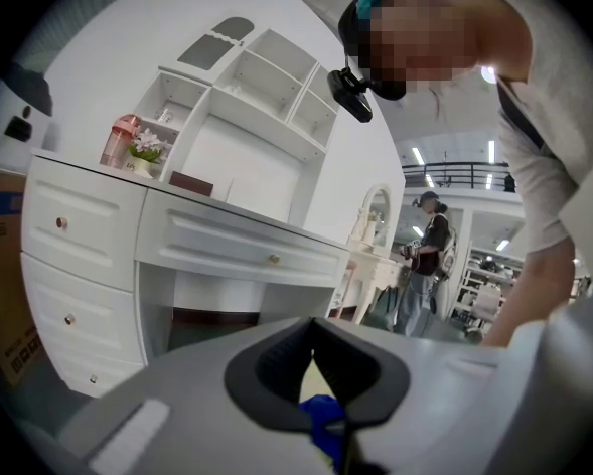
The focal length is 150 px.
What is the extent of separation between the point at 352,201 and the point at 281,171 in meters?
0.758

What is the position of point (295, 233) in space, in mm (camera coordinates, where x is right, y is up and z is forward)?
(-3, 10, 409)

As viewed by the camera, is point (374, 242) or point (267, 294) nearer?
point (267, 294)

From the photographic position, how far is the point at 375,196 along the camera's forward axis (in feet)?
5.358

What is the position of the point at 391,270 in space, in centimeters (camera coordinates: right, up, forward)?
(80.5, -27.8, 113.2)

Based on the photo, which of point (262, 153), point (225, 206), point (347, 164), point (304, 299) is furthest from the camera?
point (347, 164)

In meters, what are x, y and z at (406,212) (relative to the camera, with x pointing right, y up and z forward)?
(3.510, 0.826, 4.144)

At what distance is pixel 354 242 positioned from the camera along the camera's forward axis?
1.384m

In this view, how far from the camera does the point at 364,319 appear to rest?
5.623 ft

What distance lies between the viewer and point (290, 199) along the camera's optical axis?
1036mm

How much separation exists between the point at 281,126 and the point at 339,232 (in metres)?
0.971

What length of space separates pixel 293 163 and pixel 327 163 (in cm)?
26.5

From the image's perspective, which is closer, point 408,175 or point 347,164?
point 347,164

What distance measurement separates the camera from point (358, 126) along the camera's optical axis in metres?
1.259

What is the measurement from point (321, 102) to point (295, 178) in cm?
54.1

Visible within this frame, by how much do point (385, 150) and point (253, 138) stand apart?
160.3 centimetres

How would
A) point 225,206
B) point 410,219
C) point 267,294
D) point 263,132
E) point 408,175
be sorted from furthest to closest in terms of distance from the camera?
point 410,219 → point 408,175 → point 267,294 → point 263,132 → point 225,206

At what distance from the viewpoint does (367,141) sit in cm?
135.8

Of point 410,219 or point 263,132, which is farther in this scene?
point 410,219

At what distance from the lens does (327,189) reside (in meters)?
1.182

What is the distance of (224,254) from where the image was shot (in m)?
0.323

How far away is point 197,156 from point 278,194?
534 mm

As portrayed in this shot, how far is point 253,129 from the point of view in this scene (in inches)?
31.08
